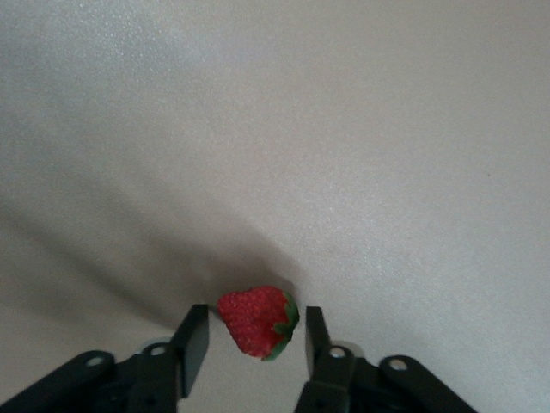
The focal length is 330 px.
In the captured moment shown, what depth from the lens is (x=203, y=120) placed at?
0.144 metres

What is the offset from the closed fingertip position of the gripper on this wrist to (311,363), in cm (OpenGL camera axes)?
(2.4, 0.1, 3.1)

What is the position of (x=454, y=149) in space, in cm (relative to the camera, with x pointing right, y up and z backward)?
(8.7, 3.0, -16.4)

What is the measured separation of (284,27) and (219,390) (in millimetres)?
173

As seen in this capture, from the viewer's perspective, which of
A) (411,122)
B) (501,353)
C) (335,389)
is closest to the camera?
(335,389)

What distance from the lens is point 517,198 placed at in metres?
0.174

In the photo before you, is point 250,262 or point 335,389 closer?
point 335,389

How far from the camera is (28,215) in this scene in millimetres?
139

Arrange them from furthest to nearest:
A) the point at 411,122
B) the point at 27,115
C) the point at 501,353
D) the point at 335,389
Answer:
1. the point at 501,353
2. the point at 411,122
3. the point at 27,115
4. the point at 335,389

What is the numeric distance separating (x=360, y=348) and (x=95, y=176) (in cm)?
15.1

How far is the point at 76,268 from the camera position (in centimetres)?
14.5

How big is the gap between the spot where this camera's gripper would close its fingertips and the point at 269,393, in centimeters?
3.2

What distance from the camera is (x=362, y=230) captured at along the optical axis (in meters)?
0.163

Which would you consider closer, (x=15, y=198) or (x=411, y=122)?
(x=15, y=198)

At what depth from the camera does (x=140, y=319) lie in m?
0.153

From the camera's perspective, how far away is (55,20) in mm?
130

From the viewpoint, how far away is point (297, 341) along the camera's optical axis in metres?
0.166

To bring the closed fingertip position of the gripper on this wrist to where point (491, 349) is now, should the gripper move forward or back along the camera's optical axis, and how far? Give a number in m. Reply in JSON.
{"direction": "forward", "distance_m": 0.021}

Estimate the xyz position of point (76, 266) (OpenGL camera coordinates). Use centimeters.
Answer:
(-8.8, -2.5, -14.5)

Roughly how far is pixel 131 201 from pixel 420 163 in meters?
0.136

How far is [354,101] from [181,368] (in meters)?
0.132

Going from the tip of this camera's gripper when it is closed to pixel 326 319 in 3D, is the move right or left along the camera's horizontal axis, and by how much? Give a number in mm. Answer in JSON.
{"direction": "right", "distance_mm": 35}

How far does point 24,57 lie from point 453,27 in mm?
186

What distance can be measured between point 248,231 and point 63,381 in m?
0.086

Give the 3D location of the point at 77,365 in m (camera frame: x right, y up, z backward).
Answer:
(-0.064, -0.050, -0.106)

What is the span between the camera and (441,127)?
6.35 inches

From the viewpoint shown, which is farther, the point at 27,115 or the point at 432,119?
the point at 432,119
